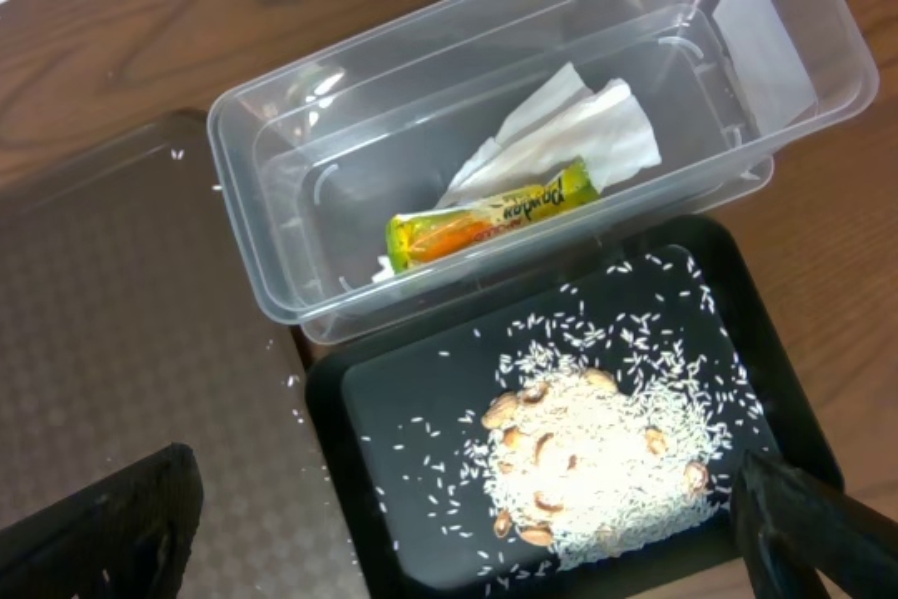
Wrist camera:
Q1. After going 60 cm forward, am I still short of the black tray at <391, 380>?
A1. No.

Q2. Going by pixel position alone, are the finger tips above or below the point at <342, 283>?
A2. Below.

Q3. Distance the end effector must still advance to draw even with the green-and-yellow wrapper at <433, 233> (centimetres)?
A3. 24.4 cm.

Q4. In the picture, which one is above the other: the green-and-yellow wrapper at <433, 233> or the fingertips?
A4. The green-and-yellow wrapper at <433, 233>.

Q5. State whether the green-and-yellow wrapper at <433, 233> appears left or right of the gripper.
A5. Left.

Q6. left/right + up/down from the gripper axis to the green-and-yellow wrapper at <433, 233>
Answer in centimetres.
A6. Left 1.8 cm, down 3.0 cm.

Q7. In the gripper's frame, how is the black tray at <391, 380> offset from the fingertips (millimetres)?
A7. Left 46 mm, down 126 mm, forward 229 mm.

